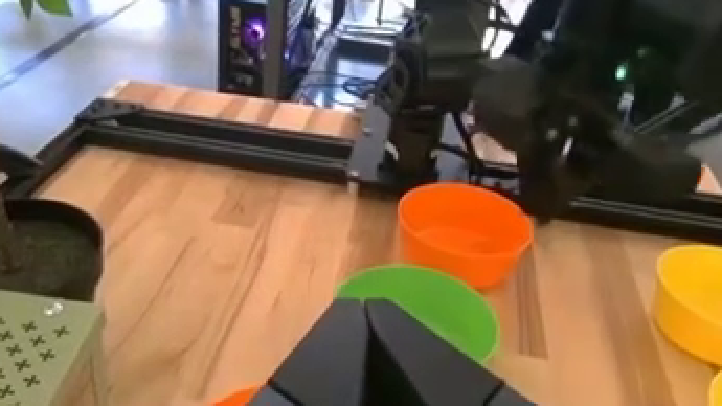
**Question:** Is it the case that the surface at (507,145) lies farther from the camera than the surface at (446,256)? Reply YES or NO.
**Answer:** NO

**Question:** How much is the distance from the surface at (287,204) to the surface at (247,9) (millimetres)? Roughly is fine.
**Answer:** 2377 mm

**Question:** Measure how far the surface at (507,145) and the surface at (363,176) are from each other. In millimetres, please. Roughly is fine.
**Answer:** 283 mm

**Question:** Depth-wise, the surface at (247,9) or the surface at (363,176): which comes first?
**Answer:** the surface at (363,176)

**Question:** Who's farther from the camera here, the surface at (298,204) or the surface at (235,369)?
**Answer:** the surface at (298,204)

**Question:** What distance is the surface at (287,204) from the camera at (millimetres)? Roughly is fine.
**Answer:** 710 mm

